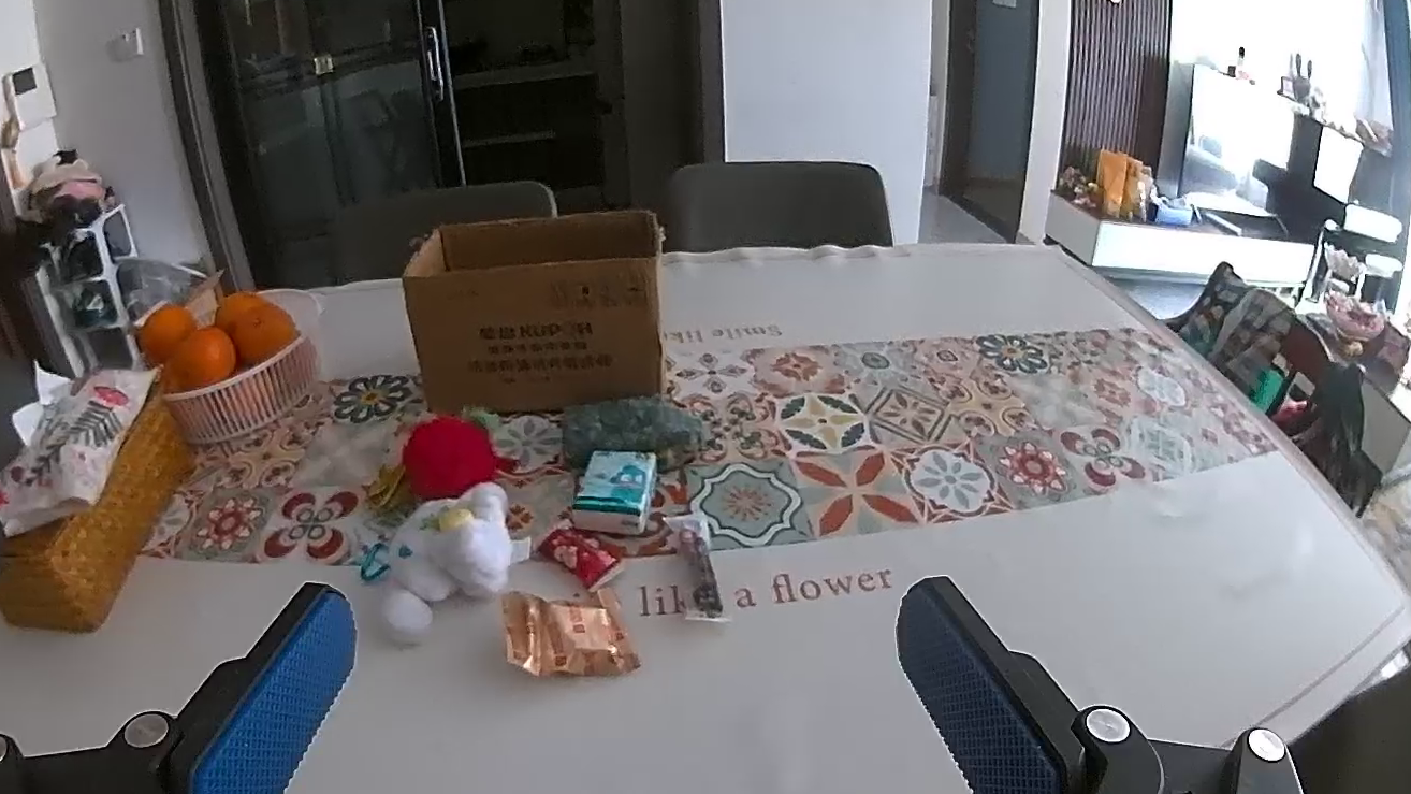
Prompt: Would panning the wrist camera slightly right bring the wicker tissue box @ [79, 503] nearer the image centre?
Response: No.

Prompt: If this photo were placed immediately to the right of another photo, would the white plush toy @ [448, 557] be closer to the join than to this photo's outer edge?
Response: Yes.

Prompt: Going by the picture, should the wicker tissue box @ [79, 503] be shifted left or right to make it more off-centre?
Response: Left.

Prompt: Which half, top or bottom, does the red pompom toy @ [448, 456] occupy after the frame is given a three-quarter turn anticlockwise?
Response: Top.

